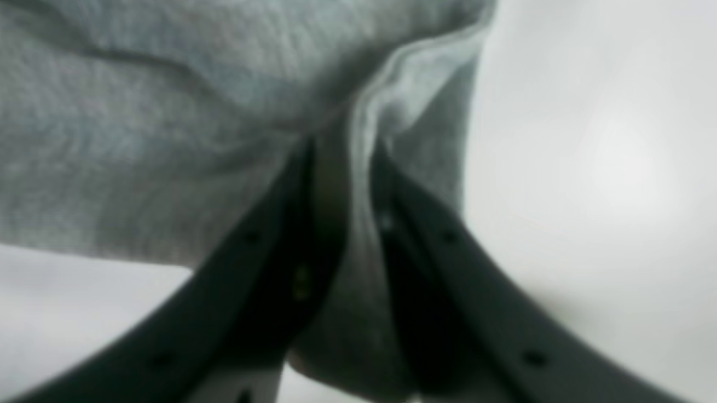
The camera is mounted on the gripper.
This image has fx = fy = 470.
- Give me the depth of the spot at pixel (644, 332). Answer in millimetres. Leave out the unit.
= 134
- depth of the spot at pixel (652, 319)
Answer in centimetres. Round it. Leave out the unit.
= 13
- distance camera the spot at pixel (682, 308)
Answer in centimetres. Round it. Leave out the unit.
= 13
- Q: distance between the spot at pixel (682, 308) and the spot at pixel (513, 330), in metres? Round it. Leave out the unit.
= 0.10
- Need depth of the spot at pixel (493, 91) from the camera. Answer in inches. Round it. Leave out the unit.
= 5
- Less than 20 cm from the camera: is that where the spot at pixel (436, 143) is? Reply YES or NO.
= YES
